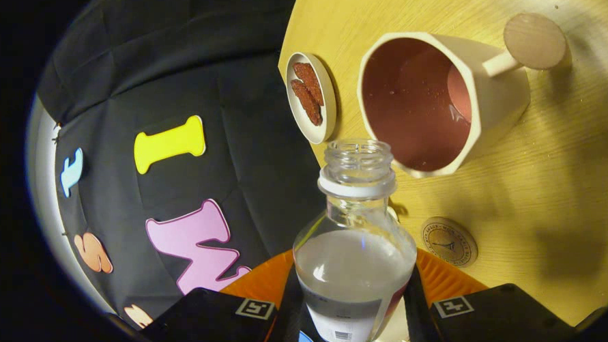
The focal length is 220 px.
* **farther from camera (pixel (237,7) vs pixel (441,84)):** pixel (237,7)
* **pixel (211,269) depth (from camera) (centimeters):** 56.3
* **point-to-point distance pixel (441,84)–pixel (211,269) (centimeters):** 71.3
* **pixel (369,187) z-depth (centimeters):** 8.4
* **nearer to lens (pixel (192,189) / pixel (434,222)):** pixel (434,222)
